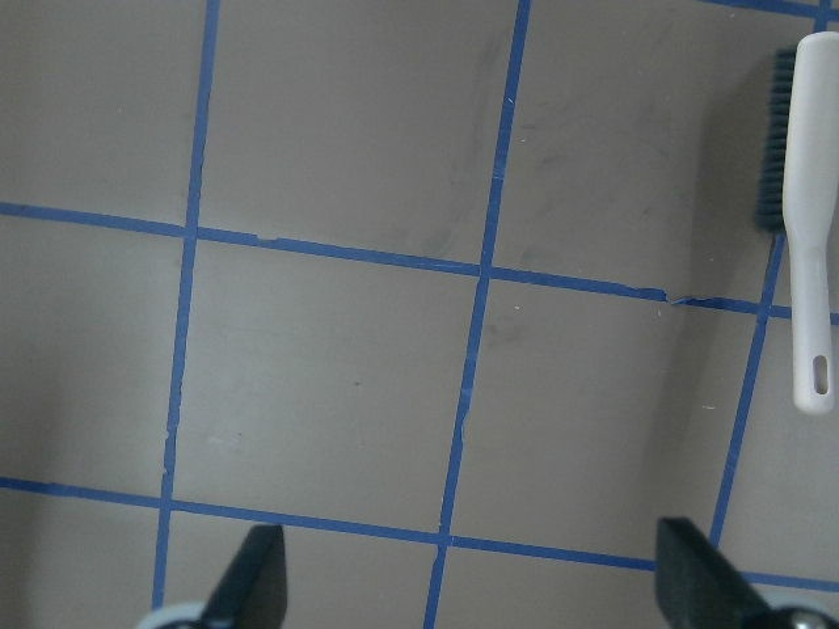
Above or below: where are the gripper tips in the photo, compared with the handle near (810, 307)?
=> Below
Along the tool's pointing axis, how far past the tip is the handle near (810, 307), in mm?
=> 281 mm
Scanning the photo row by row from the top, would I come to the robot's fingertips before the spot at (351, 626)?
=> Yes
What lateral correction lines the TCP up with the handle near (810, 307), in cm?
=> Right: 26.8 cm
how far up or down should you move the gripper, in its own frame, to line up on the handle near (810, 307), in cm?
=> Up: 3.7 cm
